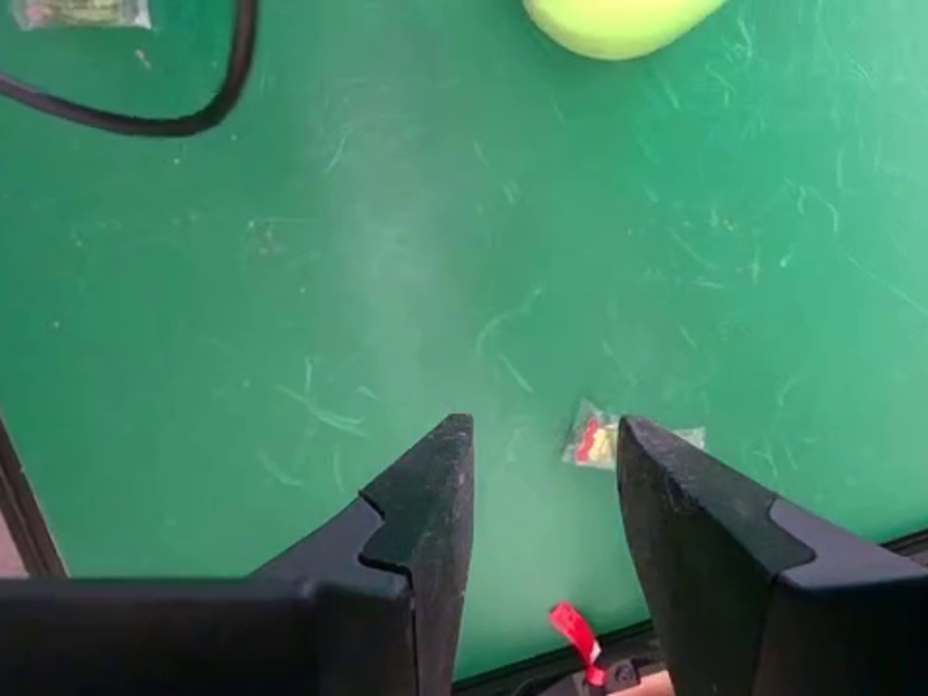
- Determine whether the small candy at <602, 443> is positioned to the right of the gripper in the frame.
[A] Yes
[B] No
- A
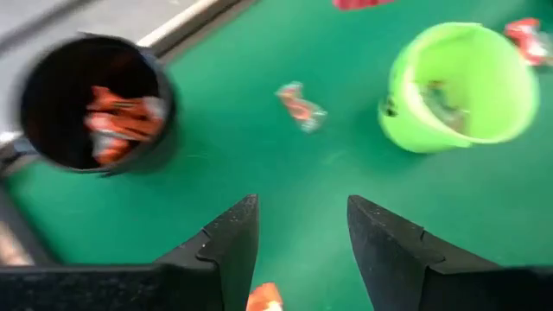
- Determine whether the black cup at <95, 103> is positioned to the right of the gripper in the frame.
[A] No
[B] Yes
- A
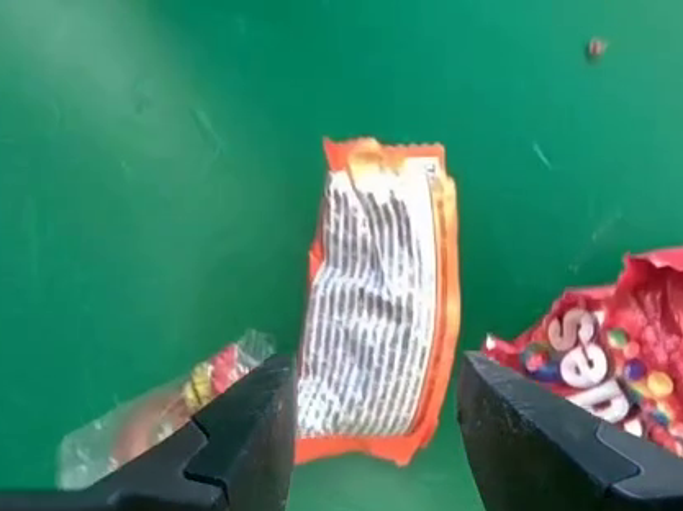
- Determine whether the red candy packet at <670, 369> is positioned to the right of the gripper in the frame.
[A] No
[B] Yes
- B
